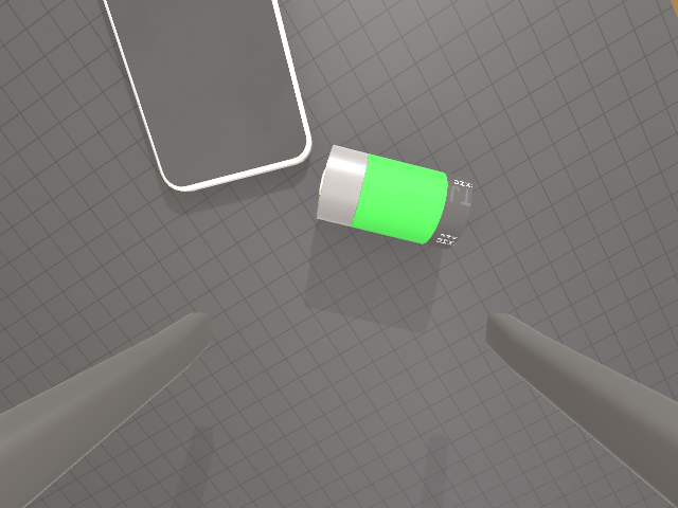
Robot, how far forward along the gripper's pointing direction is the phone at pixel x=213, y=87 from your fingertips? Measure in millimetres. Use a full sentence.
In the pointing direction, the distance still to close between the jaws and the phone at pixel x=213, y=87 is 34 mm.
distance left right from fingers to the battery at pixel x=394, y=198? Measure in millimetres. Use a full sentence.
Relative to the jaws, the side-to-side position of the battery at pixel x=394, y=198 is 19 mm right.
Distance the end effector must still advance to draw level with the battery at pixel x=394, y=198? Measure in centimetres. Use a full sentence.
Looking down the gripper's axis, the fingertips are behind the battery at pixel x=394, y=198 by 1.1 cm.
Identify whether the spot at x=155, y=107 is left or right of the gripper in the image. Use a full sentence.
The spot at x=155, y=107 lies to the gripper's left.
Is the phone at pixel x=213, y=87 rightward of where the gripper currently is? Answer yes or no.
No
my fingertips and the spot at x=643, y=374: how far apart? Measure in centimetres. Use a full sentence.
The separation between the fingertips and the spot at x=643, y=374 measures 17.7 cm.
